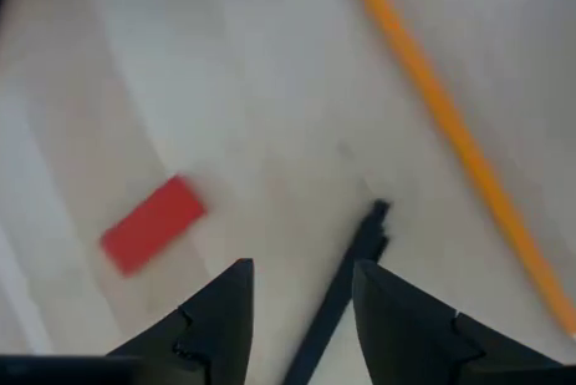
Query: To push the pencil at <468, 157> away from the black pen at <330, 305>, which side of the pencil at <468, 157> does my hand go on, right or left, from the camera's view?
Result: left
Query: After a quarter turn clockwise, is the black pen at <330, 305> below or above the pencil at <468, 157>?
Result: above
